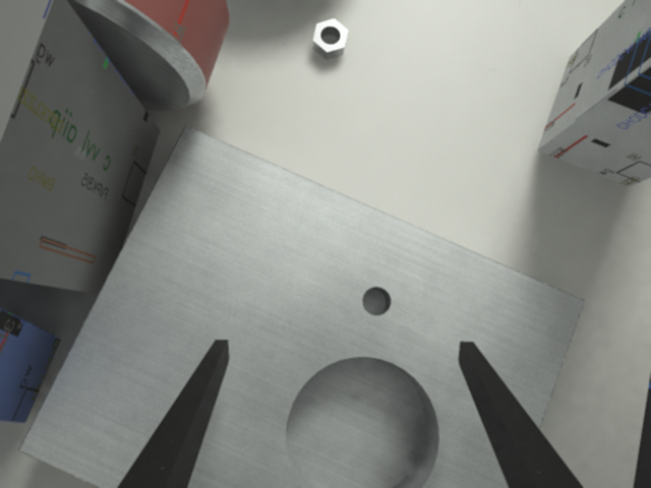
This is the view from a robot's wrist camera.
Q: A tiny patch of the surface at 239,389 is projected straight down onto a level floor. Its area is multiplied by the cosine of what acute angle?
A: 0 degrees.
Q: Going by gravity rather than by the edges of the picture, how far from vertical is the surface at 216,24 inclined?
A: 6 degrees.
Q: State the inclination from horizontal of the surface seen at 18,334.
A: 90 degrees.
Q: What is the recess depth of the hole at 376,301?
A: 12 millimetres.
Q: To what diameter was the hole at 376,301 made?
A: 10 millimetres.
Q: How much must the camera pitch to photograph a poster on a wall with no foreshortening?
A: 81 degrees.
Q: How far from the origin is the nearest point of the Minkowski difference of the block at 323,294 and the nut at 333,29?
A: 55 millimetres.
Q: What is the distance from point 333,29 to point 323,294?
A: 111 millimetres.
